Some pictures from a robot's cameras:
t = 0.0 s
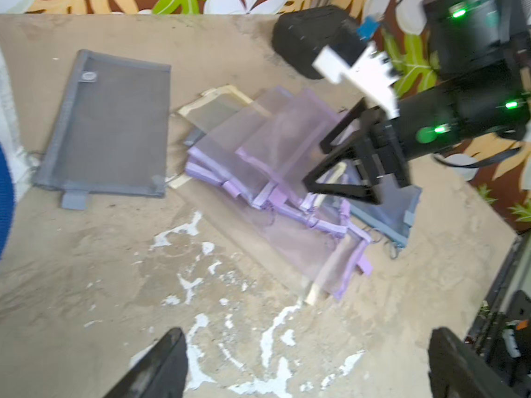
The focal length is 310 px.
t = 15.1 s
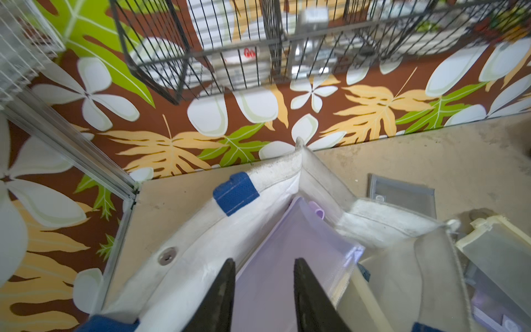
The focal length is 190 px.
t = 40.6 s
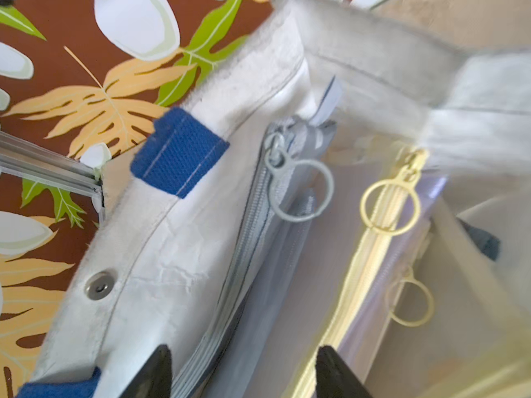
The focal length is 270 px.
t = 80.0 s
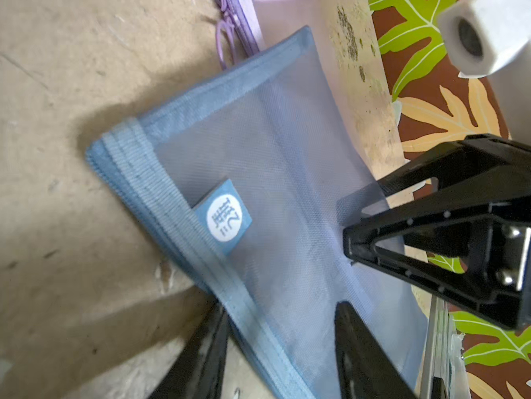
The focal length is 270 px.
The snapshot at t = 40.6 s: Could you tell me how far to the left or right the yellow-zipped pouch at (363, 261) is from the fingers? Just about 5.6 cm right.
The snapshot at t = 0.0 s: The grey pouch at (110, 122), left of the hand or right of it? Hmm, left.
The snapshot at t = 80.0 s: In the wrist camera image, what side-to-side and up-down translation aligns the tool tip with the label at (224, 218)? The offset is 2.1 cm left and 2.7 cm up.
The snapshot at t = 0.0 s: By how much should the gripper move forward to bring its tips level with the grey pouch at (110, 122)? Around 31.7 cm forward.
